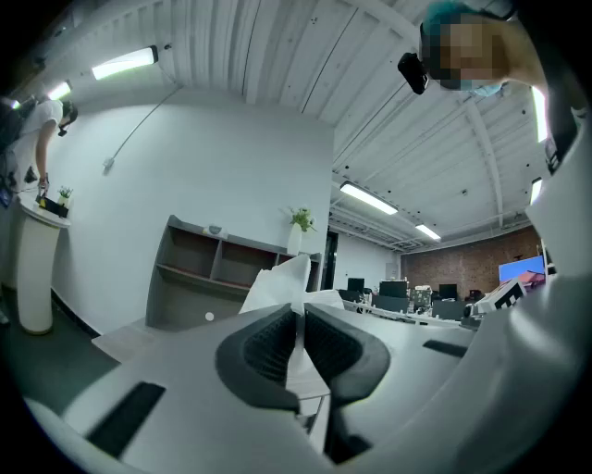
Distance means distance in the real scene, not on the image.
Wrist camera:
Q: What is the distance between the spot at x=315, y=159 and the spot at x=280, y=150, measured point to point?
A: roughly 32.9 centimetres
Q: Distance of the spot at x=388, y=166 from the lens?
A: roughly 171.4 centimetres
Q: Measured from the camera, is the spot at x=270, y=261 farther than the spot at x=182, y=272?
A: yep
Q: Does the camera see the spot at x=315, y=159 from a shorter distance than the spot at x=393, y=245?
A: yep
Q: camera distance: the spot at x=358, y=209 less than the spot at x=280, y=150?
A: nope
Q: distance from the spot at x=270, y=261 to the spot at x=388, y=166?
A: roughly 213.2 centimetres
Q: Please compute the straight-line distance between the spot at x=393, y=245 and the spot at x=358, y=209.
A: roughly 229.0 centimetres
